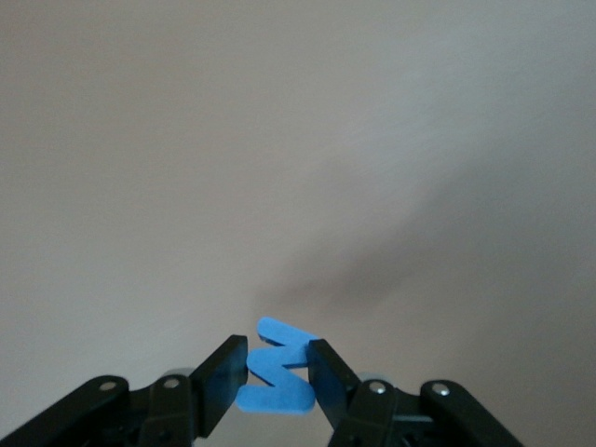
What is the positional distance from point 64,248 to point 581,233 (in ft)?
1.11

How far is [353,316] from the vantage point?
0.750 ft

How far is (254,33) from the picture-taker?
9.85 inches

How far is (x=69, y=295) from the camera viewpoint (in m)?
0.23

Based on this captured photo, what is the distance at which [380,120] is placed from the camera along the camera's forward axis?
245 millimetres

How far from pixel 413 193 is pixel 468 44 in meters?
0.12

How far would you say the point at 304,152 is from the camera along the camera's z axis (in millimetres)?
241

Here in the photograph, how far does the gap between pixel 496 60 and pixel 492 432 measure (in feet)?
0.82

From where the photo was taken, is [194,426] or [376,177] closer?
[194,426]

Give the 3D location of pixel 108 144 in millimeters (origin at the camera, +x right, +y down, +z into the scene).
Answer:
(-128, -55, 239)

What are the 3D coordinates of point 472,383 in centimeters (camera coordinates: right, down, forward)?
(10.8, 9.8, 22.5)

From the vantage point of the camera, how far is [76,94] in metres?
0.24

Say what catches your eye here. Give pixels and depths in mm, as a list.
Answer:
- small blue letter (277, 378): 137 mm

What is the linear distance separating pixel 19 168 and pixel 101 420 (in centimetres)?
21.5

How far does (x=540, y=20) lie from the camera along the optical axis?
0.26 meters

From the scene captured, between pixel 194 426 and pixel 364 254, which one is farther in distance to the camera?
pixel 364 254

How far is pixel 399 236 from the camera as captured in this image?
235mm

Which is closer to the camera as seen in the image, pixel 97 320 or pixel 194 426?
pixel 194 426
